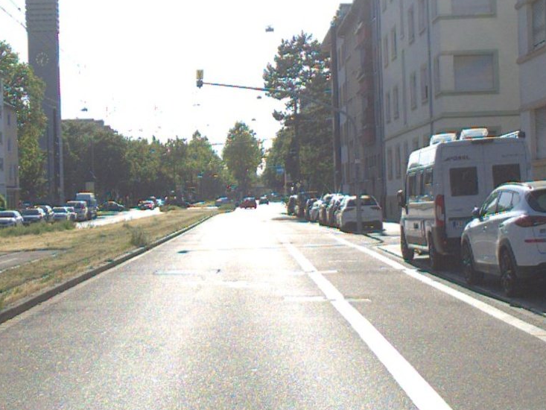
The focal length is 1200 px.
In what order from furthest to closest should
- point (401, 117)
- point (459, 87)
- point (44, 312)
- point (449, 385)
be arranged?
point (401, 117) > point (459, 87) > point (44, 312) > point (449, 385)

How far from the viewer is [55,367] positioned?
35.7 ft

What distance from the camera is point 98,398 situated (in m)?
9.20

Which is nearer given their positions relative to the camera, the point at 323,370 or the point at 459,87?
the point at 323,370

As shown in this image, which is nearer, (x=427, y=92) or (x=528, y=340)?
(x=528, y=340)

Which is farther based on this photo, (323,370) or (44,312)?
(44,312)

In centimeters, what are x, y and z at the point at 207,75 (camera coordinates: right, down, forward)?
(-274, -514, 4999)

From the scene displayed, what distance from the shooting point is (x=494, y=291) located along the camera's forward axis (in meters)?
19.5

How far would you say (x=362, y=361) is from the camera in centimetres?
1143

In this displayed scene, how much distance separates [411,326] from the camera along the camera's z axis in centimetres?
1470

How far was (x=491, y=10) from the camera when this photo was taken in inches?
2030

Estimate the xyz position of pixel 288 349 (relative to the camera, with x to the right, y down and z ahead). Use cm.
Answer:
(16, 140, 1233)

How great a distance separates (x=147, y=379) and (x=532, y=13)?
92.1 ft

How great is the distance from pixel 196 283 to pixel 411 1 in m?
39.5

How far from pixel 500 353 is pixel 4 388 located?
16.5 feet

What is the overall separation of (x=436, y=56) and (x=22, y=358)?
43038 mm

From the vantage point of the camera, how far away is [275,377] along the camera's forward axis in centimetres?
1046

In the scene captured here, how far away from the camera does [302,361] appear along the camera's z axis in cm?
1148

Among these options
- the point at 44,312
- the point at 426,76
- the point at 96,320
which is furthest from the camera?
the point at 426,76

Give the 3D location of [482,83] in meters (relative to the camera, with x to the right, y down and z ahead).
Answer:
(8.92, -4.94, 51.65)

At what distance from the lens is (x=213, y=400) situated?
9116 millimetres

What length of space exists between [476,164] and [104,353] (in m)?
13.5

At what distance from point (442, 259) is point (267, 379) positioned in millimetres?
14585
